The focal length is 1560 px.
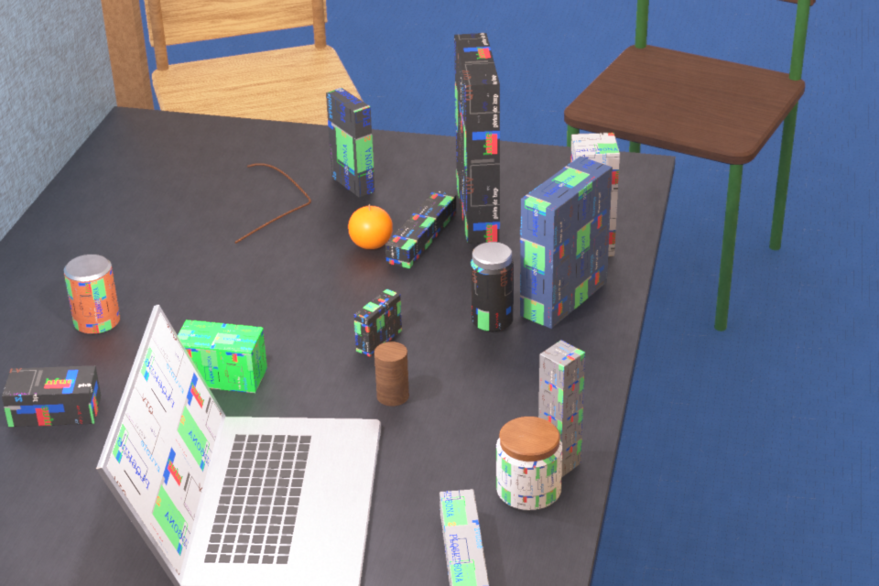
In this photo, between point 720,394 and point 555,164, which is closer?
point 555,164

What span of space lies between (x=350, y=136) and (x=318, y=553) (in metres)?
0.954

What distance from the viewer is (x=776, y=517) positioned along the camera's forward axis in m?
3.019

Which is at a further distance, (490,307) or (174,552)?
(490,307)

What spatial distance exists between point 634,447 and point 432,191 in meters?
0.781

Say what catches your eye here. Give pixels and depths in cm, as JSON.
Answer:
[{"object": "jar", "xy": [529, 463], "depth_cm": 208.0}]

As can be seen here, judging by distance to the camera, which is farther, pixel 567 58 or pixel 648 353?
pixel 567 58

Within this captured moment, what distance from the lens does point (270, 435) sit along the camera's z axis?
225.4cm

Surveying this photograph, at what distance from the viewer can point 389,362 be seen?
227.8cm

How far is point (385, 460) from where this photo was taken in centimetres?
222.3

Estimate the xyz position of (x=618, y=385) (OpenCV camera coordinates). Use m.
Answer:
(0.271, 0.141, 2.354)

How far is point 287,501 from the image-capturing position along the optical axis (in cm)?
213.6

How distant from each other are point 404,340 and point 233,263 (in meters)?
0.375

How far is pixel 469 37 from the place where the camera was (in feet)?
8.750

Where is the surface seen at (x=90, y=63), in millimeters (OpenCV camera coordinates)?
(-677, -444, 3014)

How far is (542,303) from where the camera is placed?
97.02 inches

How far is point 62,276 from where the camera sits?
8.638 feet

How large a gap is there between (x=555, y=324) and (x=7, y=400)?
0.849 m
